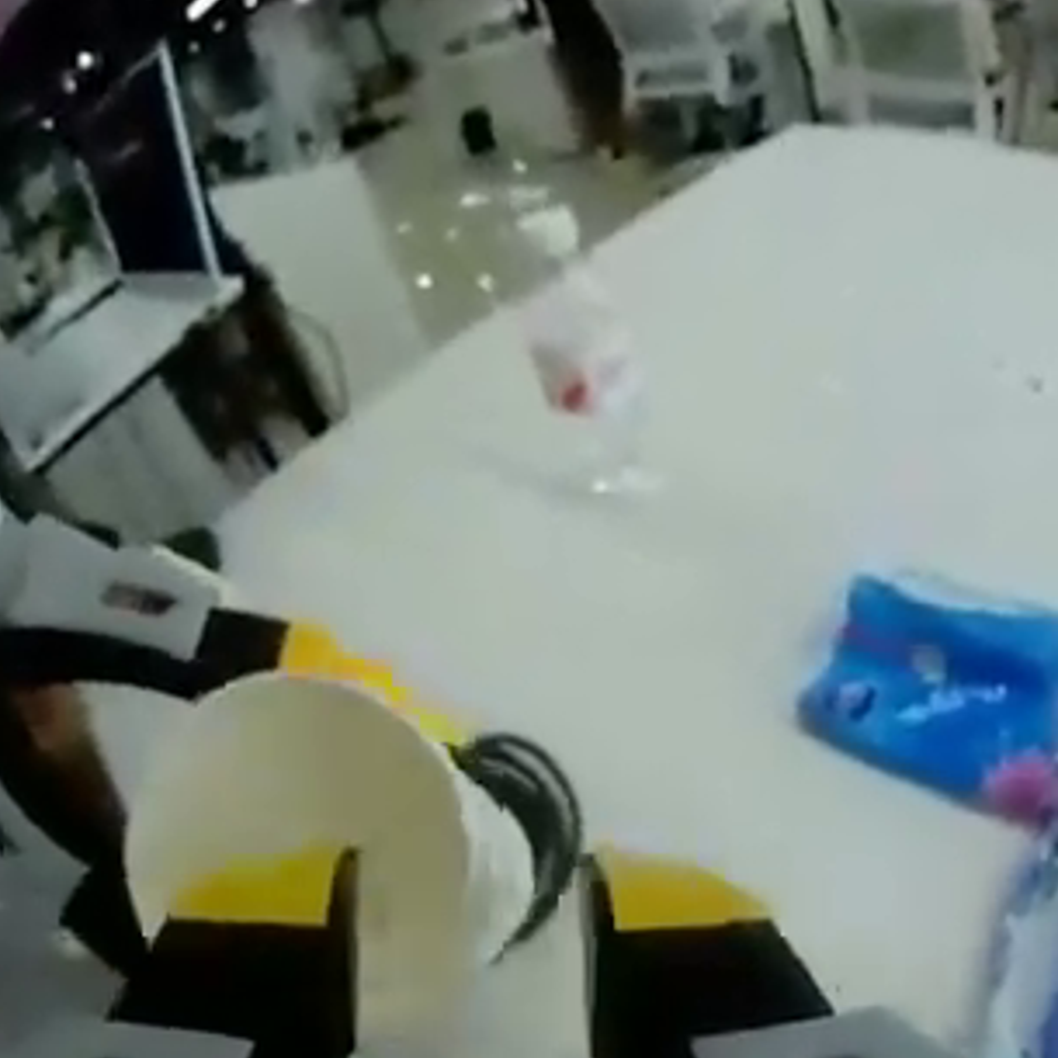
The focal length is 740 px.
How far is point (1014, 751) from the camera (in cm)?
22.3
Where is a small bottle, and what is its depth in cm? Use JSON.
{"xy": [574, 324], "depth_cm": 38.6}
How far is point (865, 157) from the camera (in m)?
0.76
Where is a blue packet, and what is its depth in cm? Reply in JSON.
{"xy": [959, 688], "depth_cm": 25.5}
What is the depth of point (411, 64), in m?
4.13
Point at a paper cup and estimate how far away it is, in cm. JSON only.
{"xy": [289, 764], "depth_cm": 12.5}
